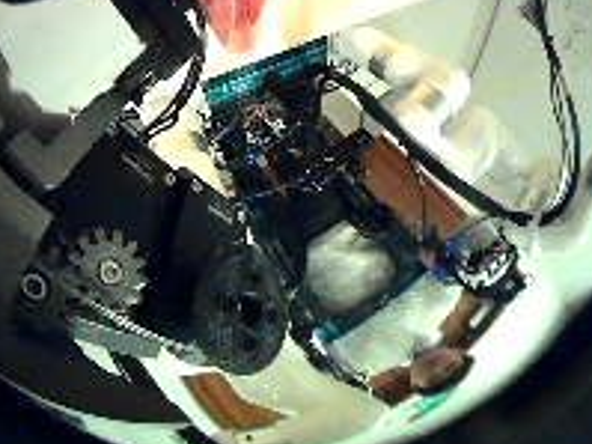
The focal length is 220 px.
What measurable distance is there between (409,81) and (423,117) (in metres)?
0.092

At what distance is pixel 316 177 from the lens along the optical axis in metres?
0.356

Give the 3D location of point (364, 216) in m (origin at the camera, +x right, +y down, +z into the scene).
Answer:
(0.231, -0.007, 0.847)

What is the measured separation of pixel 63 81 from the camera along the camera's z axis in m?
0.186

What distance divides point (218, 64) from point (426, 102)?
367 millimetres

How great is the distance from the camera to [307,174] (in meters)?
0.360

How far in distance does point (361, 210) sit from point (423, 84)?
54.3cm

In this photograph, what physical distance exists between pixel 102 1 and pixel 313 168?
14.98 inches

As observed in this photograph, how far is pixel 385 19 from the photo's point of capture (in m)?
0.923

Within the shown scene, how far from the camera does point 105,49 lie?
175 millimetres

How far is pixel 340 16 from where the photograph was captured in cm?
31.7

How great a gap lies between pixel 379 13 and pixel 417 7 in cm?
79.1

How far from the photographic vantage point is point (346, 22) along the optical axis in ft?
1.112

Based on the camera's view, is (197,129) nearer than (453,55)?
Yes

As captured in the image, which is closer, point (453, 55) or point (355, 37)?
point (355, 37)

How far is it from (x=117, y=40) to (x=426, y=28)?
1362 mm

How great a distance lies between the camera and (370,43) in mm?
366

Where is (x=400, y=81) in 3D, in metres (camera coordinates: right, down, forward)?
(0.217, -0.236, 0.374)

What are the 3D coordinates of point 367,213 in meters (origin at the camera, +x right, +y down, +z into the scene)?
(0.242, -0.016, 0.846)

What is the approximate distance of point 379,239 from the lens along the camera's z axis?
83.5 centimetres
